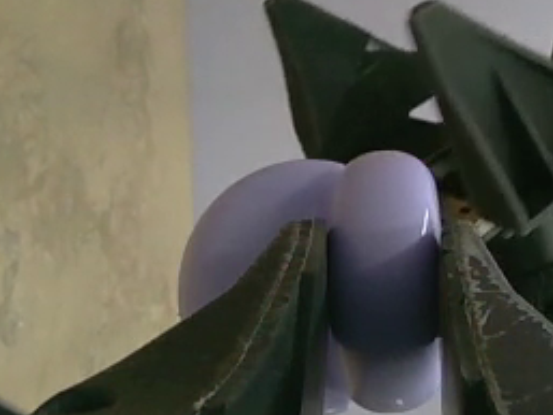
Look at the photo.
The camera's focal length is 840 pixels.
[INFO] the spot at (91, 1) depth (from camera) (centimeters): 56
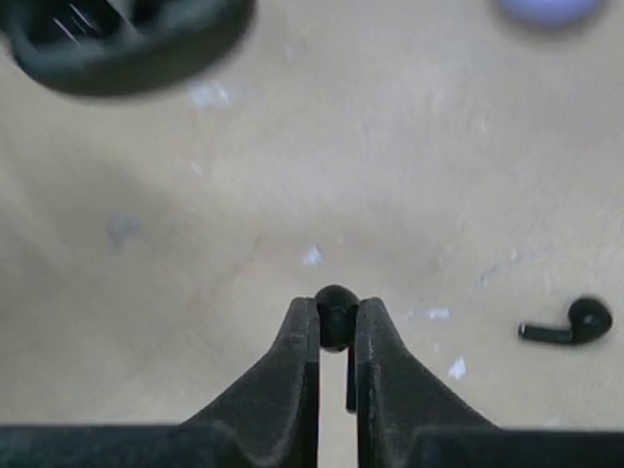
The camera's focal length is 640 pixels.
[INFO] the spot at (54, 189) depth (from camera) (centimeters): 29
